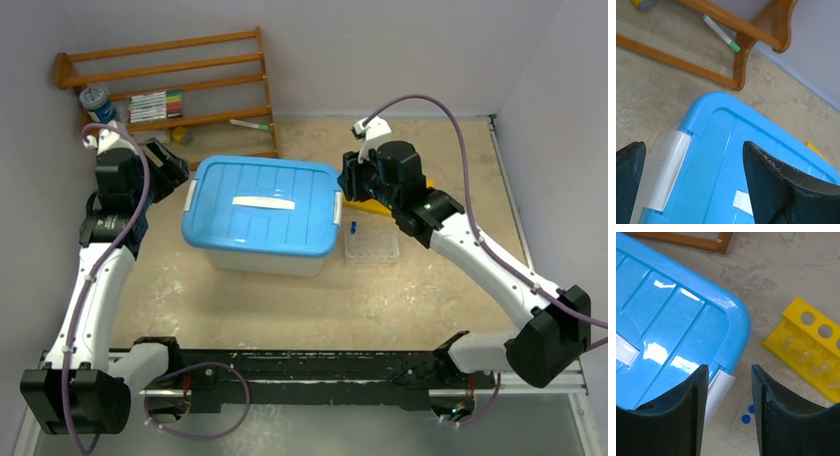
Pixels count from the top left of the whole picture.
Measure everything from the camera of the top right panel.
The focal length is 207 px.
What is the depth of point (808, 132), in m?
0.660
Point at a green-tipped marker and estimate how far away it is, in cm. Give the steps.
Position in the image: (720, 32)
Edge pixels: (703, 15), (739, 50)
Size in pixels = √((739 − 703)² + (50 − 15)²) = 50 px
Real size ≈ 12.4 cm
Depth = focal length × real size ÷ size in pixels = 207 × 12.4 ÷ 50 = 51.3 cm
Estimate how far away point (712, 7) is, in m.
0.336
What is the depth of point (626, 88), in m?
0.387
